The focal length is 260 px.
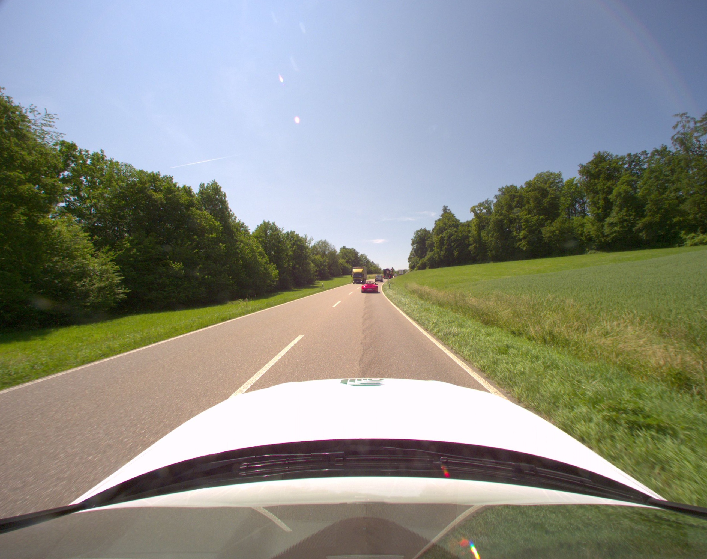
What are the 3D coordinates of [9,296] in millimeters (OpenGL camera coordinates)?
(-21941, -1138, -16644)

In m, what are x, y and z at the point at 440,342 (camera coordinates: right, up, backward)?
(2.02, -1.56, -6.53)

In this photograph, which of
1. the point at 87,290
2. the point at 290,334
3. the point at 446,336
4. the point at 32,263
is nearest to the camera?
the point at 446,336

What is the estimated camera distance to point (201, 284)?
35.0 m

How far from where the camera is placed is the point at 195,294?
3294 cm

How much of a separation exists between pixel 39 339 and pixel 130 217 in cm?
2532

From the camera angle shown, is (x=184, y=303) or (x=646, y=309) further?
(x=184, y=303)

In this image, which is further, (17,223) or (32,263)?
(32,263)

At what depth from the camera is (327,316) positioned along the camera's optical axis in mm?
11212

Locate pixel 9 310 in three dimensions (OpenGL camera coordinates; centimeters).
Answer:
(-2746, -254, -2084)

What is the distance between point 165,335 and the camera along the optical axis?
7.66 m

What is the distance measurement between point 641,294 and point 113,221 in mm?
50417

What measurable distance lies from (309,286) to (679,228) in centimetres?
9670

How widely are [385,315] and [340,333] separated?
4072mm

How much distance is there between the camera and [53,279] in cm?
2046

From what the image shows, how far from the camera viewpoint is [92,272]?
77.6ft

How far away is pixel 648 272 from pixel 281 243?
2453 inches

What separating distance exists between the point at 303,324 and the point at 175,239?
116 feet

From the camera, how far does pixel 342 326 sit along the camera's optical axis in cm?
881

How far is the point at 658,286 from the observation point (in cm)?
1502

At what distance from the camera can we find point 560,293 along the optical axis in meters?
17.9

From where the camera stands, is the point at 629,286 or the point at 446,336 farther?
the point at 629,286

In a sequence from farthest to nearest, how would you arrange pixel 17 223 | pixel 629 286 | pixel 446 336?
1. pixel 17 223
2. pixel 629 286
3. pixel 446 336
